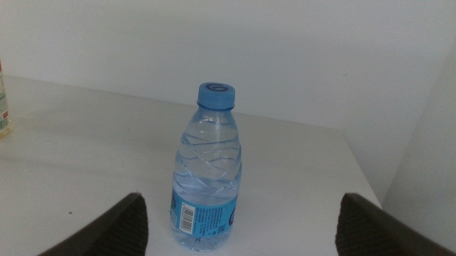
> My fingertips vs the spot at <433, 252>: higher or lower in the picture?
higher
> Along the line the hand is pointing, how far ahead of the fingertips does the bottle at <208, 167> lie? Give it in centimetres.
approximately 14.7 centimeters
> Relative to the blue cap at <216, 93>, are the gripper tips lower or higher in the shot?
lower
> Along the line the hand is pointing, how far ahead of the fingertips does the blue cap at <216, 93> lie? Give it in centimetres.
approximately 16.0 centimeters
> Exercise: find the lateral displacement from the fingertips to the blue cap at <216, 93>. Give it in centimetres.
left 1.7 centimeters
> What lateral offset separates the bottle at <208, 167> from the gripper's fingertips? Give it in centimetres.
left 2.4 centimeters
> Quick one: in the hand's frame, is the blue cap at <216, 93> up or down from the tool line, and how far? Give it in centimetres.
up 0.5 centimeters
